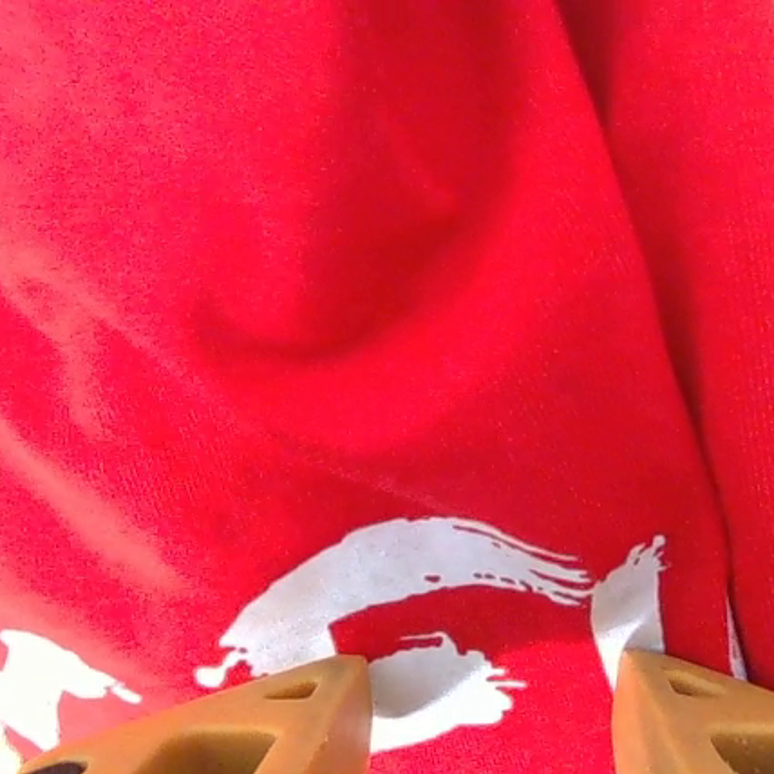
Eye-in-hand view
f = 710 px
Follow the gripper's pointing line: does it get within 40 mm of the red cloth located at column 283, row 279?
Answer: no
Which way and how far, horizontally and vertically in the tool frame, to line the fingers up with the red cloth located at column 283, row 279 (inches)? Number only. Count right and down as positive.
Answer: -0.9, -2.0
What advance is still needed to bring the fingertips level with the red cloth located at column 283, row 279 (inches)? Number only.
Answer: 0.4
